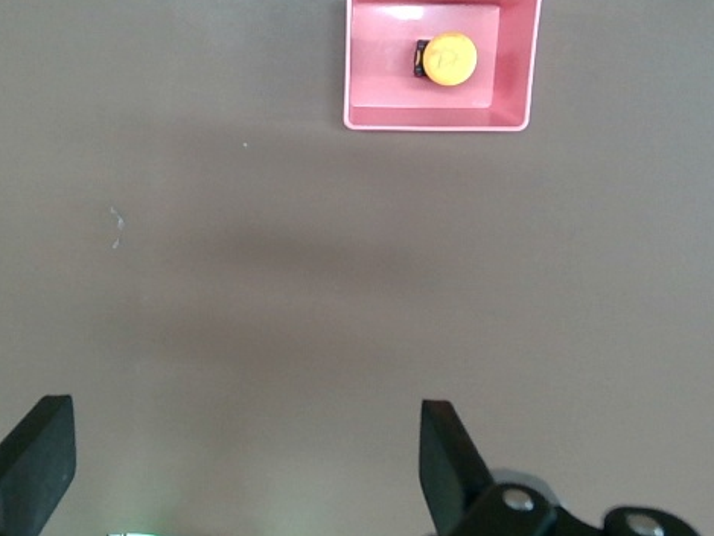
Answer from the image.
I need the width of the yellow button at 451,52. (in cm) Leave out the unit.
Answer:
3.8
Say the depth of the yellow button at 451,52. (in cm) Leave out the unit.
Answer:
43.2
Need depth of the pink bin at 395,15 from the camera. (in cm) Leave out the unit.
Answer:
50.6
